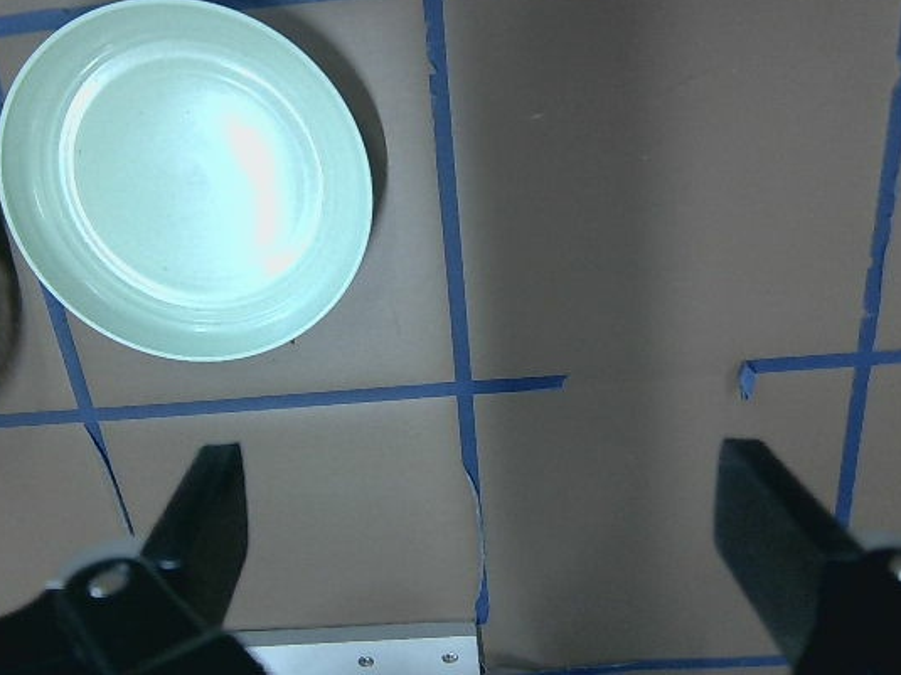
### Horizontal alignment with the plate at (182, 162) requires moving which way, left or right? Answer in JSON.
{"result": "left"}

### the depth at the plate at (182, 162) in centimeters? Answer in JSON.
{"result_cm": 42.2}

